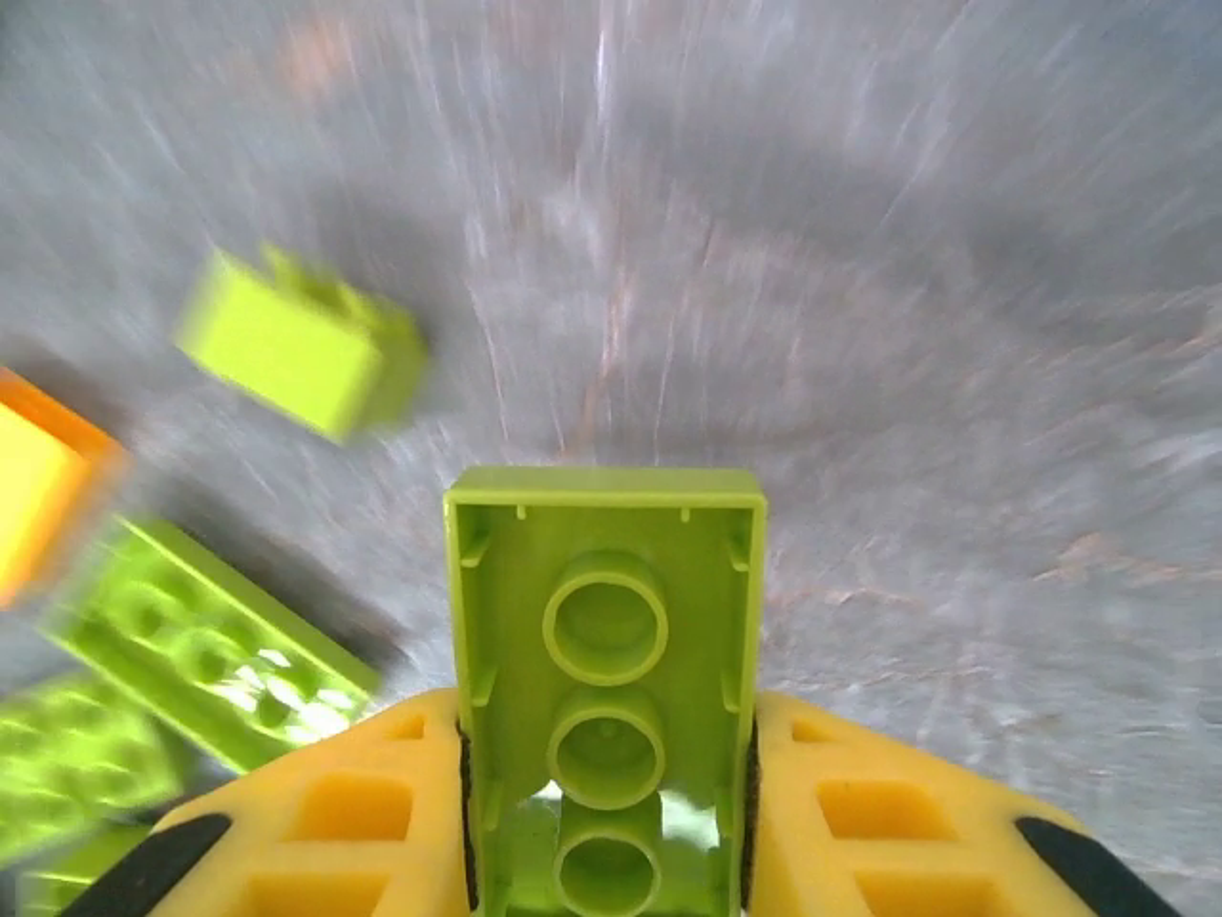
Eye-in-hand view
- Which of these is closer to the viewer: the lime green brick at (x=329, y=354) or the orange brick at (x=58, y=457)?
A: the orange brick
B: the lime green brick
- B: the lime green brick
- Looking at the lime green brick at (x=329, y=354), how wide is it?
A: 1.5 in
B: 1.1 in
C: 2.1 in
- B: 1.1 in
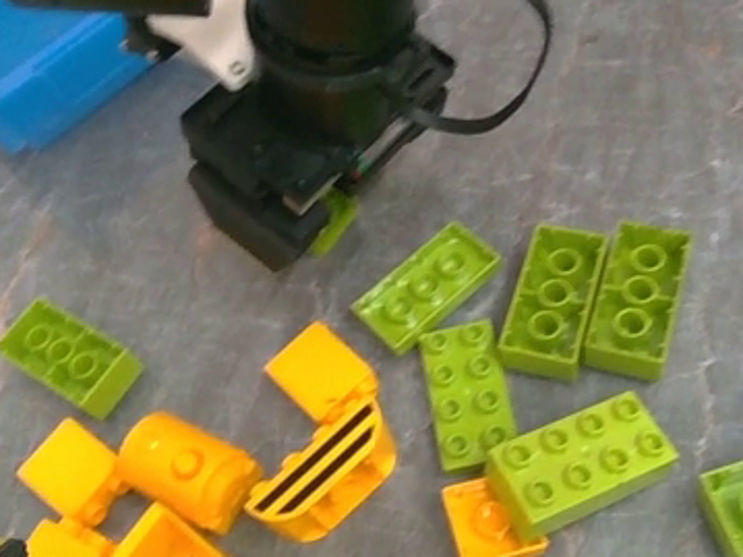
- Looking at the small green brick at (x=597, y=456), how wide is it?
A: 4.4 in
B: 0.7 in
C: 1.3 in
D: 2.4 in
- C: 1.3 in
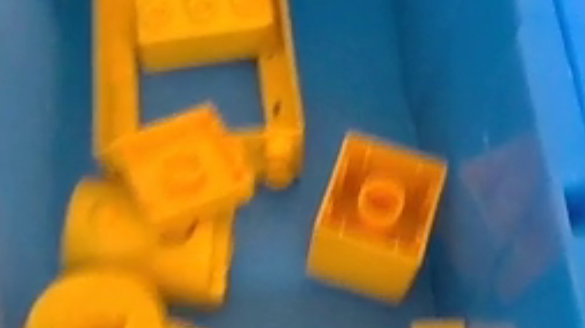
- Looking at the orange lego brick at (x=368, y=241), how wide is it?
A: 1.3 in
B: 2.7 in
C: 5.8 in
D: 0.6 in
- A: 1.3 in
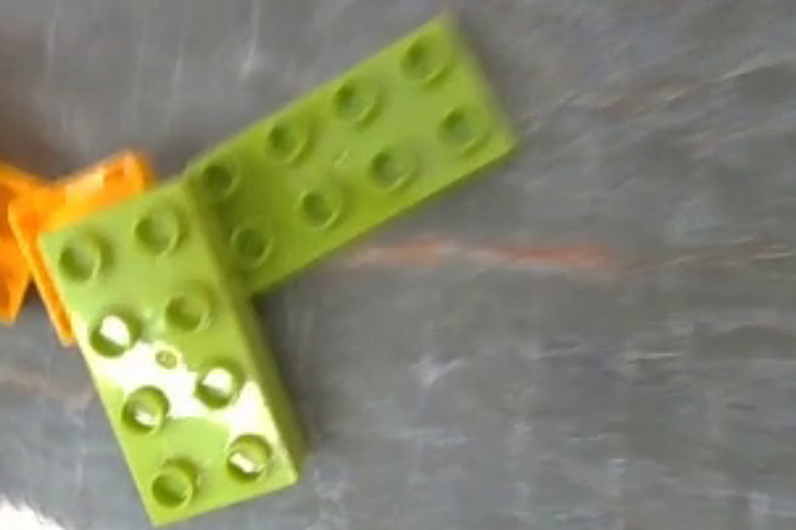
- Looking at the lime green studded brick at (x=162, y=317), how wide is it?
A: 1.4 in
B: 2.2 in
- A: 1.4 in
